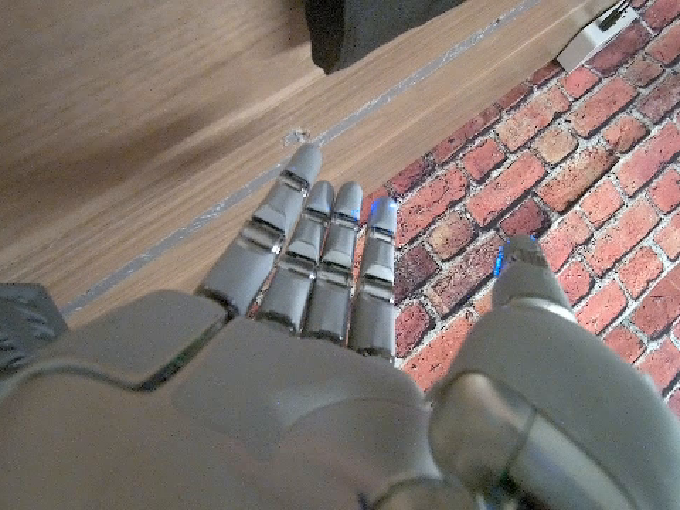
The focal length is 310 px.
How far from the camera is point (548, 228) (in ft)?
1.87

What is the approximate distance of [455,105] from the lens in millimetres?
466

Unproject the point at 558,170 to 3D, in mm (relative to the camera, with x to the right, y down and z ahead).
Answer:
(425, -150, 596)

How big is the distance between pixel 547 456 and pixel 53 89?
0.18 meters

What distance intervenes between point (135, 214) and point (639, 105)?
2.969ft

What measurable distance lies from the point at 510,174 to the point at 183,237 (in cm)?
57.3

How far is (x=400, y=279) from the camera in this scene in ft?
1.78

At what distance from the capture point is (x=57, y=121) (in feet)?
0.43

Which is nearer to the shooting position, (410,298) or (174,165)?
(174,165)

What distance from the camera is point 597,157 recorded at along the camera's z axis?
60.5 cm

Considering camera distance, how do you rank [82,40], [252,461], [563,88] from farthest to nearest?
[563,88]
[82,40]
[252,461]

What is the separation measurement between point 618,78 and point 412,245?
0.58 meters

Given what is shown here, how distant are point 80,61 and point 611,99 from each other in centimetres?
87.0

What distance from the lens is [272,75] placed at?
0.18 meters

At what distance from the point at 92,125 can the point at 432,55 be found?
0.27 m

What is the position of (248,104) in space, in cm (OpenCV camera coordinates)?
(-5.3, -8.2, 19.1)

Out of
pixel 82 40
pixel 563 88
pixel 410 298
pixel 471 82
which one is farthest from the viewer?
pixel 563 88

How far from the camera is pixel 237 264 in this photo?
9.9cm

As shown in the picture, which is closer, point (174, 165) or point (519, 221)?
point (174, 165)

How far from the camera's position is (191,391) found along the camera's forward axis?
60mm

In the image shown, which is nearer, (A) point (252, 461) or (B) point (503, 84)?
(A) point (252, 461)

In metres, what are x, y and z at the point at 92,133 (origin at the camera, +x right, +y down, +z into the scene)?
(-0.107, -0.049, 0.145)

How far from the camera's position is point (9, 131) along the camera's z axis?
123 mm
